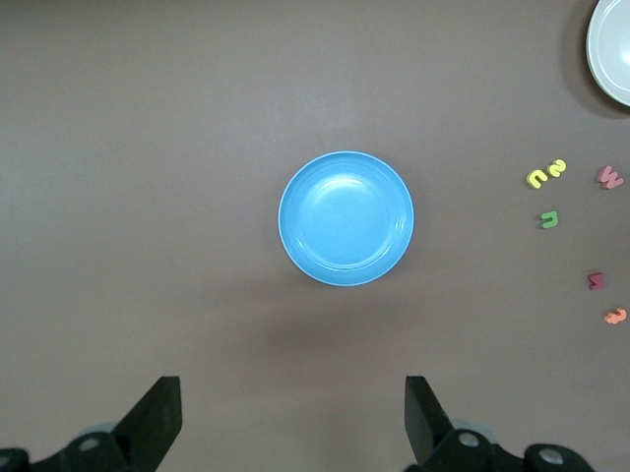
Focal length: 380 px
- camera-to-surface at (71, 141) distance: 0.56m.
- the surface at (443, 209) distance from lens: 0.58m.
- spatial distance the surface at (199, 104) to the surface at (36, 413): 0.57m.
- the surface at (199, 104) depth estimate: 0.55m.
